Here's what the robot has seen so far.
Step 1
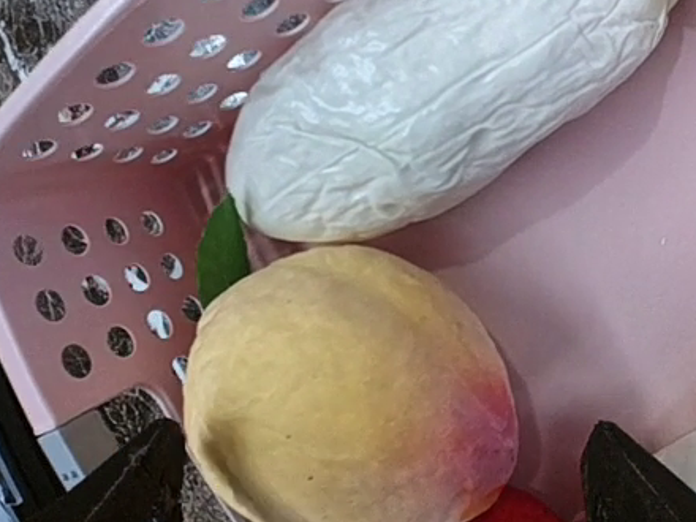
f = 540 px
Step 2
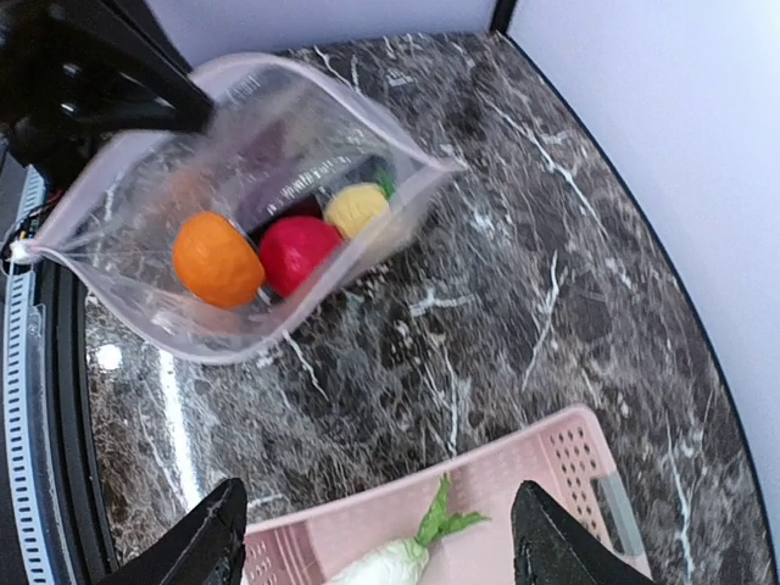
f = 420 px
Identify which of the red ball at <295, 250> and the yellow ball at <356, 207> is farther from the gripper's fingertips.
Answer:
yellow ball
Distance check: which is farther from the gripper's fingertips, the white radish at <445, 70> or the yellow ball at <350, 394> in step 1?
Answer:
white radish
